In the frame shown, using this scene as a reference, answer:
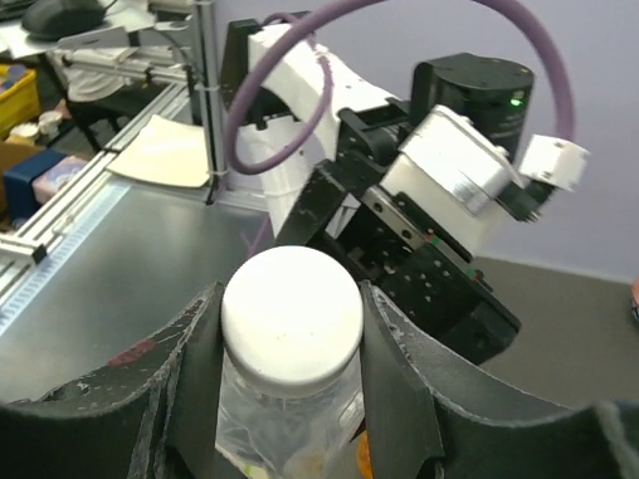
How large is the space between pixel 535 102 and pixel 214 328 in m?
0.730

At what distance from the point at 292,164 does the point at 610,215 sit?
568 millimetres

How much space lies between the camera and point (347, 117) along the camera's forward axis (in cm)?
35.8

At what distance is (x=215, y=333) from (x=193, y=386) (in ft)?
0.086

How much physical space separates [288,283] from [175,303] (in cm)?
66.4

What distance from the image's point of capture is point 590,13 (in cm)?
63.5

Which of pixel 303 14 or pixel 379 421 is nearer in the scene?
pixel 379 421

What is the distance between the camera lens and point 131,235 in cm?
86.3

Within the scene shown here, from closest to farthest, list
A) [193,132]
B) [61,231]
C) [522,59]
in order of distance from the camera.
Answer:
[522,59] → [61,231] → [193,132]

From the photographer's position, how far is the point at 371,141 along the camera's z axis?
0.342 m

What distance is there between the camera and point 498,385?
81 mm

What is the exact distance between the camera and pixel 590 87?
693 mm

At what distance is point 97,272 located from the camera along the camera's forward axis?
79.6cm

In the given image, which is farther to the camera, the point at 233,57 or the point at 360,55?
the point at 360,55

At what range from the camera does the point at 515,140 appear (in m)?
0.278

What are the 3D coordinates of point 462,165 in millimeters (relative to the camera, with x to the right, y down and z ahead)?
(57, -30, 197)

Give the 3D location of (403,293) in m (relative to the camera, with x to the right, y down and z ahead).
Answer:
(0.043, 0.028, 0.254)

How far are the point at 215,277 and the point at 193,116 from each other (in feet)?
1.686

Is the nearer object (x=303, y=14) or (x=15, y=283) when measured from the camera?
(x=303, y=14)

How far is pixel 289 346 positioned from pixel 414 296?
0.135m

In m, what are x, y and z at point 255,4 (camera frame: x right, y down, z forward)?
(-0.095, -0.351, 0.724)

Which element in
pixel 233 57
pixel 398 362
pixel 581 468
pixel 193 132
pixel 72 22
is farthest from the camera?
pixel 193 132

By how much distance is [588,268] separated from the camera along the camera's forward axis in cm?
86.4
